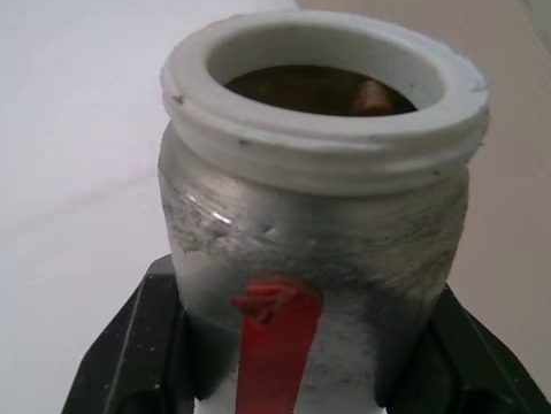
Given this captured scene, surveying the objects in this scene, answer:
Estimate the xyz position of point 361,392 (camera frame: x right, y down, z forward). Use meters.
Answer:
(0.014, 0.030, 0.072)

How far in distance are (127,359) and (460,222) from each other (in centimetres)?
5.0

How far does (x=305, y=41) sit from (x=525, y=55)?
8.73 inches

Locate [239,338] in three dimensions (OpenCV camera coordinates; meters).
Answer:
(-0.005, 0.019, 0.063)

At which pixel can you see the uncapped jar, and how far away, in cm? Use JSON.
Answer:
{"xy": [312, 244], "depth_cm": 5.5}

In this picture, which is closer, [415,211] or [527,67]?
[415,211]

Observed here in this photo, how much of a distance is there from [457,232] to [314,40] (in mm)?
33

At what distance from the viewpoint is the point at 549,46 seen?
0.736 ft

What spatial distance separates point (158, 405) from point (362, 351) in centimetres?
3.0

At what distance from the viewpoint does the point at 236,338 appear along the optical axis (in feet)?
0.21

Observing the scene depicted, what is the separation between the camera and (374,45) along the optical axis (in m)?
0.07

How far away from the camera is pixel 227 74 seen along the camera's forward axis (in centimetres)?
6.4

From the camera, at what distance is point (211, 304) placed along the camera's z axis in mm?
63

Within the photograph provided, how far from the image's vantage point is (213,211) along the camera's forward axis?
0.06 m

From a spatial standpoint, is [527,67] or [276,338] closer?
[276,338]

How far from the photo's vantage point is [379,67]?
0.219 ft

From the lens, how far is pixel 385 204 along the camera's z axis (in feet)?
0.18
